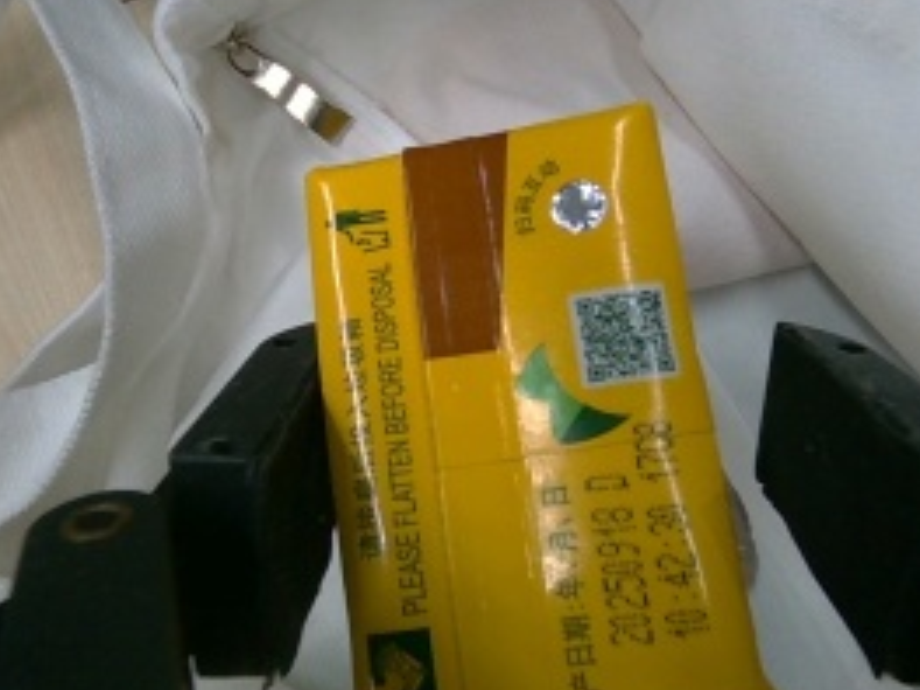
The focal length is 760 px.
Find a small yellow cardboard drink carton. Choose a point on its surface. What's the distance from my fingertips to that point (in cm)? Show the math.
Where the fingertips would meet: at (541, 359), depth ≈ 11.2 cm
Small yellow cardboard drink carton: at (550, 614), depth ≈ 7.7 cm
Forward = object depth - fingertip depth = 7.7 - 11.2 = -3.5 cm
Right of the fingertips ≈ -0.2 cm
Down from the fingertips ≈ 2.4 cm
Distance = √(forward² + right² + down²) = √((-3.5)² + (-0.2)² + 2.4²) = 4.2 cm
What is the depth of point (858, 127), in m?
0.17
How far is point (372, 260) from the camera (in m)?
0.09
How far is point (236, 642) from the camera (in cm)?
7.0
